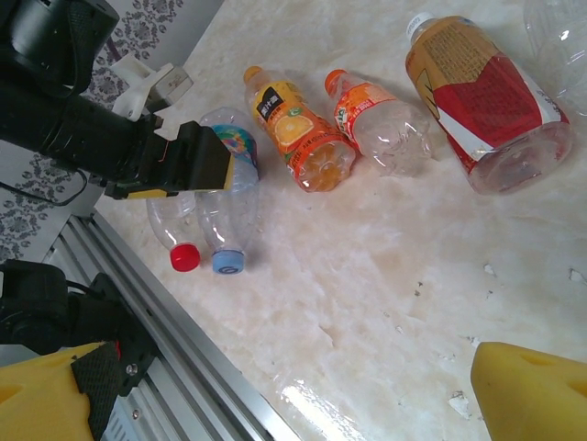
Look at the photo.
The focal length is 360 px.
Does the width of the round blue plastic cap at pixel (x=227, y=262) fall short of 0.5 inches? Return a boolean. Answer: false
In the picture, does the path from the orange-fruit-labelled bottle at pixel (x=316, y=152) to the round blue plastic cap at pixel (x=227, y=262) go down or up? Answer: down
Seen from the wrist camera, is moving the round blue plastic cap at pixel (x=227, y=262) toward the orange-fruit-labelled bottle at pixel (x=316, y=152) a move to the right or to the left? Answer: right
